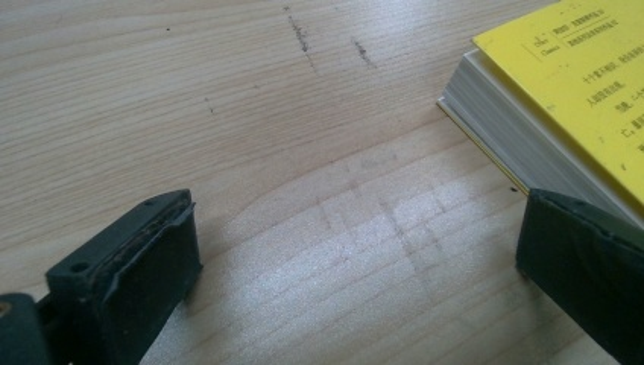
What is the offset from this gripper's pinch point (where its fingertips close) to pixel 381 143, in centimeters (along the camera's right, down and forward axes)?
(1.1, -2.1, 0.2)

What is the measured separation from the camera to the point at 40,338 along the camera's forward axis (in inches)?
1.81

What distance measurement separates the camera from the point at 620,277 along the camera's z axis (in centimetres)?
6.1

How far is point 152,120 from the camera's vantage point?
0.121 metres

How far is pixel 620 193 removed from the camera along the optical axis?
8.3 cm

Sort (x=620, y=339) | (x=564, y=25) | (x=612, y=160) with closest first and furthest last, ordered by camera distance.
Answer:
1. (x=620, y=339)
2. (x=612, y=160)
3. (x=564, y=25)

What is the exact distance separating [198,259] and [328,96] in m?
0.073

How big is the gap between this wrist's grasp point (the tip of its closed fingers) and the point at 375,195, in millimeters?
11

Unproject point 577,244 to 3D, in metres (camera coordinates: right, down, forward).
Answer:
(0.054, 0.013, 0.069)

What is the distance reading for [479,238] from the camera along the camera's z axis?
0.330 ft

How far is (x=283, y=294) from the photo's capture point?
0.094 meters

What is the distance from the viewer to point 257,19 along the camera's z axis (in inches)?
5.69

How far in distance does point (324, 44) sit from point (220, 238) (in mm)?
88

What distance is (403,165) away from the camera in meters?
0.112

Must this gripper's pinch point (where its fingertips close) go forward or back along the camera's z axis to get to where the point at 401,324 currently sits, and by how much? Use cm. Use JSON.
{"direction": "back", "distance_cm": 2.3}

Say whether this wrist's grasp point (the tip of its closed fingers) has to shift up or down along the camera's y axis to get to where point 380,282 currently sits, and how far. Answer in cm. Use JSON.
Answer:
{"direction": "down", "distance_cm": 2.1}

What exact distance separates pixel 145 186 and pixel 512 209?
120 mm

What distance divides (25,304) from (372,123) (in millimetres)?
102

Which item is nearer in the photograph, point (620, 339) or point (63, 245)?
point (620, 339)

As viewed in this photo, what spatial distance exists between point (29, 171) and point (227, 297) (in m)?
0.084

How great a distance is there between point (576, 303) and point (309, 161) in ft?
0.262

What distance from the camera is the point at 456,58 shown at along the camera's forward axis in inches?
5.25

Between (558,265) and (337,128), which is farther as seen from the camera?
(337,128)

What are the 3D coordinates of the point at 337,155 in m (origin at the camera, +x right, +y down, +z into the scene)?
(0.005, -0.009, 0.113)

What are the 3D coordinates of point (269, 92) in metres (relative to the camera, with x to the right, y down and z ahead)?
(-0.020, -0.035, 0.126)

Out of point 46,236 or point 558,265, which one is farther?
point 46,236

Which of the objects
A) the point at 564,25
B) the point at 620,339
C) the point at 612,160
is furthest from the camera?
the point at 564,25
